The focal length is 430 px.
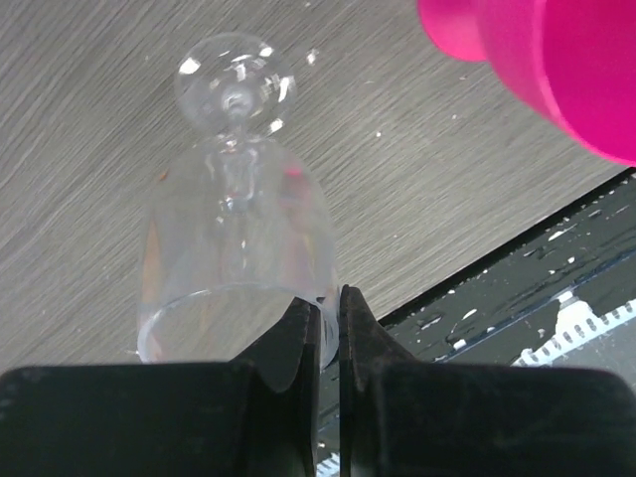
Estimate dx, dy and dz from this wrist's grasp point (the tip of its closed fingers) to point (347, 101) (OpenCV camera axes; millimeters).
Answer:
(16, -104, 117)

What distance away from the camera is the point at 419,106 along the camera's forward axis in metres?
0.267

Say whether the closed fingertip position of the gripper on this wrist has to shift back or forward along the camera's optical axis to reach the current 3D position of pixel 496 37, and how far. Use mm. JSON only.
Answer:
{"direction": "back", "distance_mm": 24}

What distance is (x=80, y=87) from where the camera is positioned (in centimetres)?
26.3

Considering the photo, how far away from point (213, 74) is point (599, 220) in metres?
0.287

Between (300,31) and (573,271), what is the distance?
10.61 inches

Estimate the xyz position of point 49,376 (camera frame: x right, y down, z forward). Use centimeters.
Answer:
(-2.1, 1.1, 3.5)

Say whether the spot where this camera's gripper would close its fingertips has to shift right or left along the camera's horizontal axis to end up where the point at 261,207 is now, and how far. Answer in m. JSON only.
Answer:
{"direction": "left", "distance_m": 0.022}

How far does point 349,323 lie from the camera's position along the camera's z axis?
4.08 inches

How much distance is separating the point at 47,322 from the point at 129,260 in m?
0.100

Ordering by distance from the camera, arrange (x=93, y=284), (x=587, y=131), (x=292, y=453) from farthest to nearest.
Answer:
(x=93, y=284) > (x=587, y=131) > (x=292, y=453)

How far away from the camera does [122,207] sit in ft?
0.993

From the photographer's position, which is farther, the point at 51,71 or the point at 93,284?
the point at 93,284

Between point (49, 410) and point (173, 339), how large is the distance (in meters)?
0.117

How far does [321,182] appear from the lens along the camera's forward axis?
0.293m

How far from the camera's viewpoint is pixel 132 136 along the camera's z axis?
277 millimetres

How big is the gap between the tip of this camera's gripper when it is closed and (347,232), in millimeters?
166

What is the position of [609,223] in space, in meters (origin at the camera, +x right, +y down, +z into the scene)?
(0.216, -0.012, 0.308)

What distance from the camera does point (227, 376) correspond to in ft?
0.124

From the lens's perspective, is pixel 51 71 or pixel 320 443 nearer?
pixel 51 71

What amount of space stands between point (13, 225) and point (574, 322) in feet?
1.454

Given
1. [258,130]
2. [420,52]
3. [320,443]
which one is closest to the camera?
[420,52]

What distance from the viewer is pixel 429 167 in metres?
0.287

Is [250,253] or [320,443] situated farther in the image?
[320,443]

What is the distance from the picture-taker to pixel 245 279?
13.2 cm

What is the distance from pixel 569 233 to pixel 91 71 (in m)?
0.340

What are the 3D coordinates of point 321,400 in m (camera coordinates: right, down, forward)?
(0.004, 0.151, 0.400)
